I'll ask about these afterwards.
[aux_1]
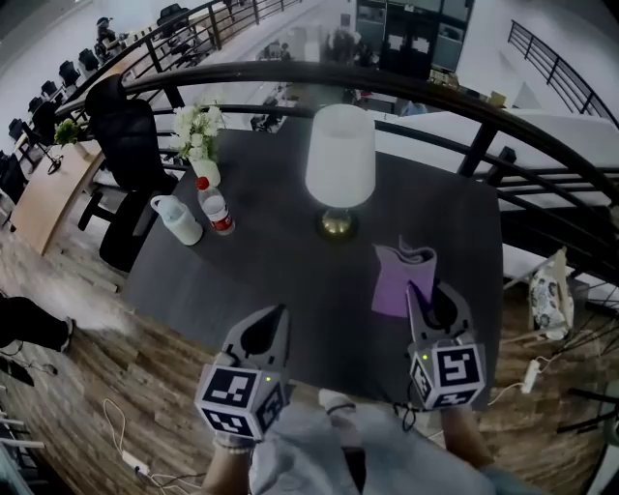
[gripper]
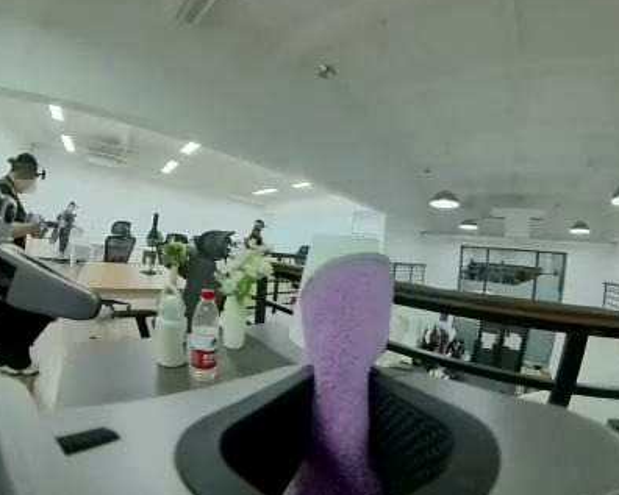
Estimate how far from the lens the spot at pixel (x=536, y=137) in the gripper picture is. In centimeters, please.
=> 257 cm
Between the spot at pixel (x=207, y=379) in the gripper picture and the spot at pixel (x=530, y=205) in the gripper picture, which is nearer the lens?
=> the spot at pixel (x=207, y=379) in the gripper picture
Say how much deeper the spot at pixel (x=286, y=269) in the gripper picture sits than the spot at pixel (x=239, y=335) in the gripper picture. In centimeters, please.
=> 44 cm
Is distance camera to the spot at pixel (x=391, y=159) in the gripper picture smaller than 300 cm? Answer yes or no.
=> no
